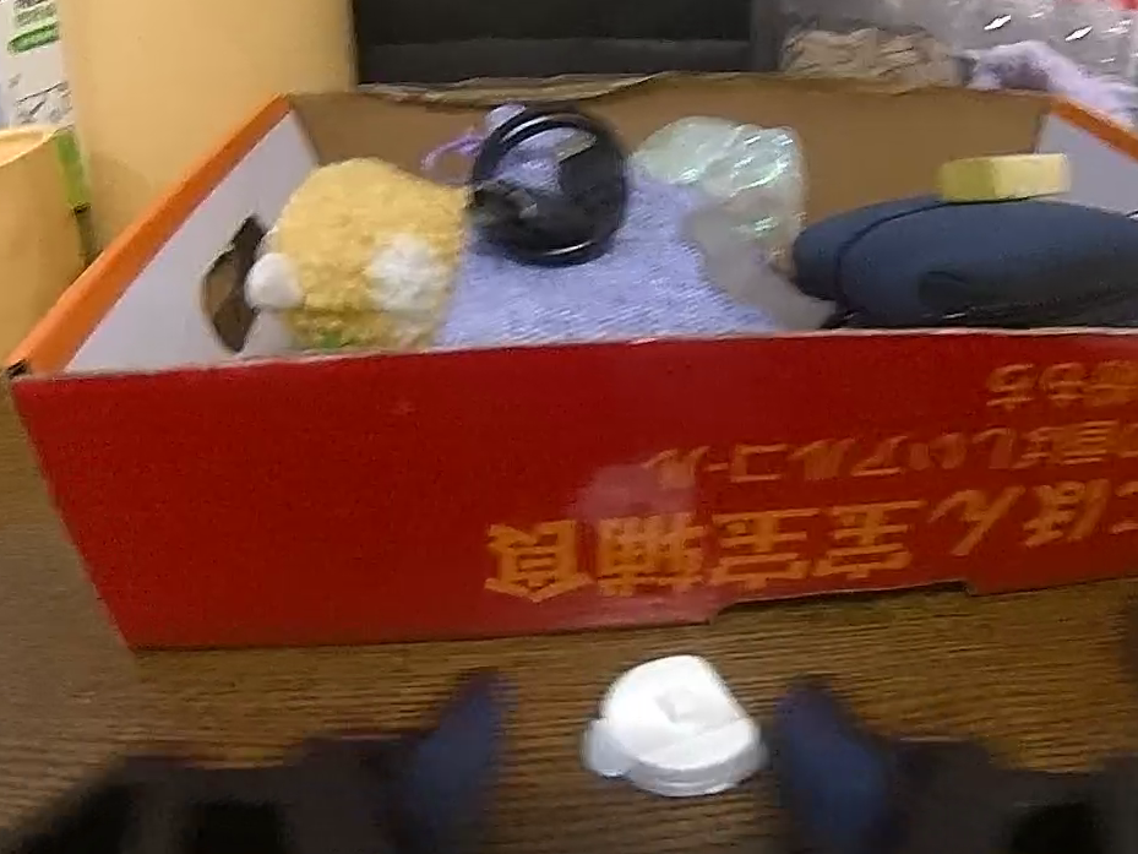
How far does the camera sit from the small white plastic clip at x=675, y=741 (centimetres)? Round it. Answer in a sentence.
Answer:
The small white plastic clip at x=675, y=741 sits 16 cm from the camera.
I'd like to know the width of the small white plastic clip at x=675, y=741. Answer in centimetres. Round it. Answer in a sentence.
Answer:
Side to side, the width of the small white plastic clip at x=675, y=741 is about 3 cm.
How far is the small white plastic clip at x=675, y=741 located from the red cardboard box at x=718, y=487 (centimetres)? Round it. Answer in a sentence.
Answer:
Between the small white plastic clip at x=675, y=741 and the red cardboard box at x=718, y=487, the distance is 5 cm.
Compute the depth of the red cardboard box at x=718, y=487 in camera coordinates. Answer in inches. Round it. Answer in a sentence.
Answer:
The red cardboard box at x=718, y=487 has a depth from the camera of 7 in.
